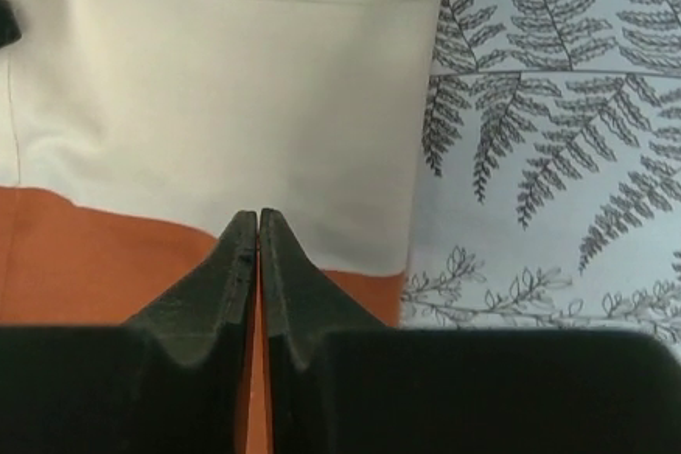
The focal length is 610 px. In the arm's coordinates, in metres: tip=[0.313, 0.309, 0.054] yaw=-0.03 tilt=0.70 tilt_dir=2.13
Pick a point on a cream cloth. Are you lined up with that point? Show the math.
Cream cloth: pixel (188, 89)
Spot straight below the gripper: (305, 183)
Gap right in the picture ≈ -0.038 m
Gap up in the picture ≈ 0.025 m
Picture right, in the arm's axes = (cos(yaw), sin(yaw)) = (cos(-0.03), sin(-0.03)) = (1.000, -0.030)
Picture up, in the arm's axes = (-sin(yaw), cos(yaw)) = (0.030, 1.000)
Move = gap right * picture right + gap up * picture up = -0.038 * (1.000, -0.030) + 0.025 * (0.030, 1.000) = (-0.037, 0.026) m
Target = tip + move = (0.313, 0.309) + (-0.037, 0.026) = (0.276, 0.335) m
Length of the move = sqrt((-0.037)^2 + 0.026^2) = 0.045 m
Lined up (within 0.02 m)? 0.045 >= 0.02, so no
